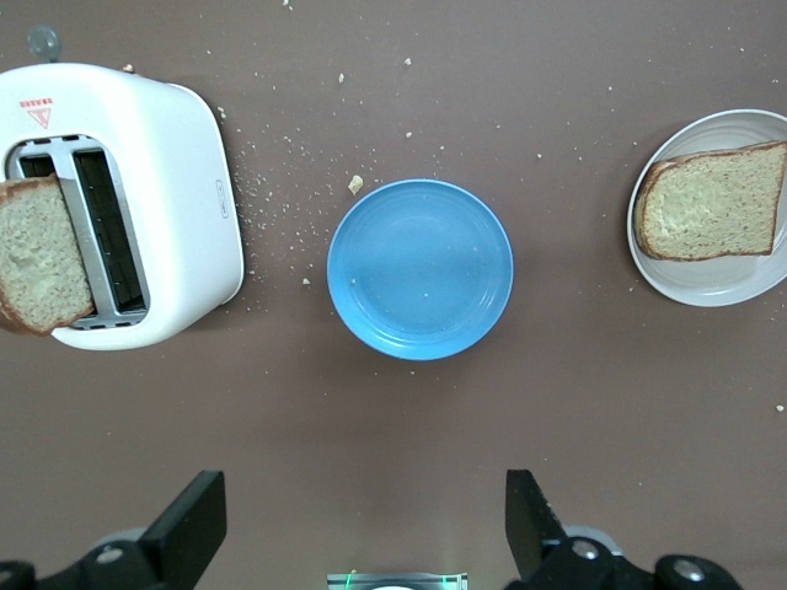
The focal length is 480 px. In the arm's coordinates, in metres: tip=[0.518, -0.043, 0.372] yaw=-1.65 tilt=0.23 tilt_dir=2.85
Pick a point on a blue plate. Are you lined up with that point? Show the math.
Blue plate: at (421, 268)
Where the gripper would land: (404, 251)
Gap right in the image ~ 0.019 m
Gap up in the image ~ -0.020 m
Image right, in the arm's axes = (cos(yaw), sin(yaw)) = (cos(-1.65), sin(-1.65)) = (-0.079, -0.997)
Image up, in the arm's axes = (-sin(yaw), cos(yaw)) = (0.997, -0.079)
Move = gap right * image right + gap up * image up = 0.019 * (-0.079, -0.997) + (-0.020) * (0.997, -0.079) = (-0.021, -0.017) m
Target = tip + move = (0.518, -0.043) + (-0.021, -0.017) = (0.497, -0.060) m
Length of the move = sqrt((-0.021)**2 + (-0.017)**2) = 0.027 m
Lined up (within 0.02 m)? 0.027 >= 0.02, so no
